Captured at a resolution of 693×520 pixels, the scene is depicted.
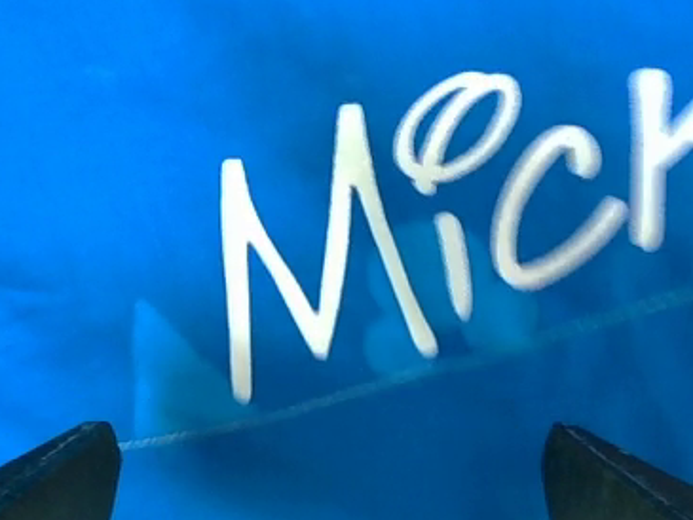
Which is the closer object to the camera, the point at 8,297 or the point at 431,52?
the point at 431,52

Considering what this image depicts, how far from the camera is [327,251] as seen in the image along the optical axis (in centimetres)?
15.0

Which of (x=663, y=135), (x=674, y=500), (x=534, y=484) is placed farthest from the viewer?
(x=534, y=484)

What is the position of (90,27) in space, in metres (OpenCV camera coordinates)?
(-0.049, -0.044, 0.144)

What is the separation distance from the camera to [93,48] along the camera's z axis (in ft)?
0.477

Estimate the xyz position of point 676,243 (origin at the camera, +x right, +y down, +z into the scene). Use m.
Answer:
(0.061, -0.003, 0.140)

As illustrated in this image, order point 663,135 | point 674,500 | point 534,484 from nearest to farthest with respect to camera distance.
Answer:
point 674,500
point 663,135
point 534,484

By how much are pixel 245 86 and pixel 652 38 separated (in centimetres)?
7.2

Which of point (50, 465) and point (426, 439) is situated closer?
point (50, 465)

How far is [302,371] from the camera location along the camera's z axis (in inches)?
6.23

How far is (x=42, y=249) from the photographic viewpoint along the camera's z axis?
158 millimetres

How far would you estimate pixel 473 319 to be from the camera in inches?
5.91

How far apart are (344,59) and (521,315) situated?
5.9cm

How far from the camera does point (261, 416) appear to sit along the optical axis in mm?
162

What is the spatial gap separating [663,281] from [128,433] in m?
0.119

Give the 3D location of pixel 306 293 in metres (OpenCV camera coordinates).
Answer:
(-0.008, 0.007, 0.153)

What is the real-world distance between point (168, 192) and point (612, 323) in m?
0.091

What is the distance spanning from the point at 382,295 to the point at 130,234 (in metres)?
0.054

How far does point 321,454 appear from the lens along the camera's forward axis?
0.163 metres

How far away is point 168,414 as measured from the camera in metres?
0.166

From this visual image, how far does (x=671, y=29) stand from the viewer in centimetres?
13.1

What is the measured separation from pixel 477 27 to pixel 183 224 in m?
0.067

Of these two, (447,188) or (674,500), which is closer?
(674,500)
